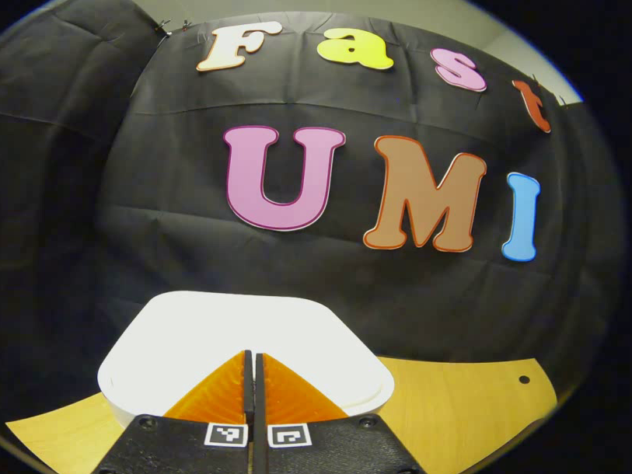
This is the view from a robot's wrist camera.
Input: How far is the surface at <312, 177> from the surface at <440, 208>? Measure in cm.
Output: roughly 33.9 centimetres
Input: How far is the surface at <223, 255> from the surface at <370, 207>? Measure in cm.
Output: roughly 39.9 centimetres
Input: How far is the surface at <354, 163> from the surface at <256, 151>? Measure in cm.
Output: roughly 24.9 centimetres
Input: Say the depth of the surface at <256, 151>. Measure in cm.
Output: The depth is 57.9 centimetres.
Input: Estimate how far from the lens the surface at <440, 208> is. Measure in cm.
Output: Depth: 57.2 centimetres.
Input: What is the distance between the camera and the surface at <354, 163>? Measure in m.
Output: I'd say 0.571 metres.
